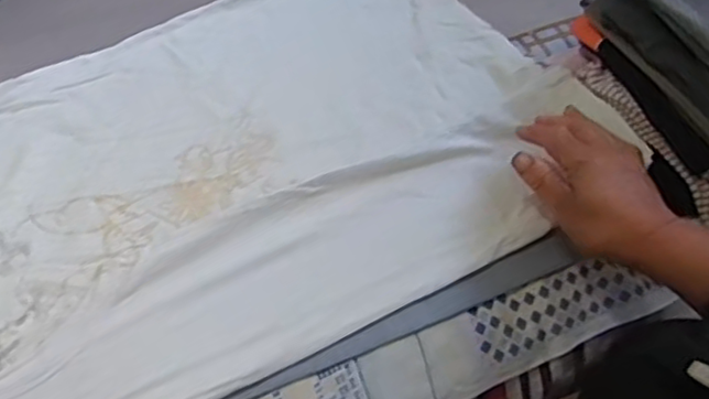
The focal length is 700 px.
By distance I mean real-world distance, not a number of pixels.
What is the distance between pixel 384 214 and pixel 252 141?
0.142m

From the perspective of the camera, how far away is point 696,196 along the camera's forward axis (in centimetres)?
60.1

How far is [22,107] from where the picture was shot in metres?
0.641

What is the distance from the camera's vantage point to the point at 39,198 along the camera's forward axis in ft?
1.890

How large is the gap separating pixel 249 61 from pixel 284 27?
6.3 cm

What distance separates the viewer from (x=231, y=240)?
21.98 inches

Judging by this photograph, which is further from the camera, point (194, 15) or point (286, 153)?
point (194, 15)

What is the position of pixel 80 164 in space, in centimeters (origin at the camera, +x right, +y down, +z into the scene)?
(-24.5, -3.1, 60.3)

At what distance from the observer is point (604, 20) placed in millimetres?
631

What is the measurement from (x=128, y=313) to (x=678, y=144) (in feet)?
1.523

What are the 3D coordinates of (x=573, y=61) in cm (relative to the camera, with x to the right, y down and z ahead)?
(20.5, -13.1, 68.8)

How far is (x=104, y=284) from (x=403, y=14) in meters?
0.415

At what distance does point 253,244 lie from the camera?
556 millimetres

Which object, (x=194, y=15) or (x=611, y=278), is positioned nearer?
(x=611, y=278)

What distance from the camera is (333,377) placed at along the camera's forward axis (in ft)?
1.730

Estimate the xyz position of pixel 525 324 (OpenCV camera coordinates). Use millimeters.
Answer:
(136, 101, 576)

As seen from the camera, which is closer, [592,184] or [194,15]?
[592,184]

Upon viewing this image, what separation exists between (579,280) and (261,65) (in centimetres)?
35.3

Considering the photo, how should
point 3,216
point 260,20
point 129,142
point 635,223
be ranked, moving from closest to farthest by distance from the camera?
point 635,223 → point 3,216 → point 129,142 → point 260,20

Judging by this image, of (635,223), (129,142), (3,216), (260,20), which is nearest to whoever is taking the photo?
(635,223)

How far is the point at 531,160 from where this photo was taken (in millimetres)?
560

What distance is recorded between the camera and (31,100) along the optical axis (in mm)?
645

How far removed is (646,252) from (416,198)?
0.180m
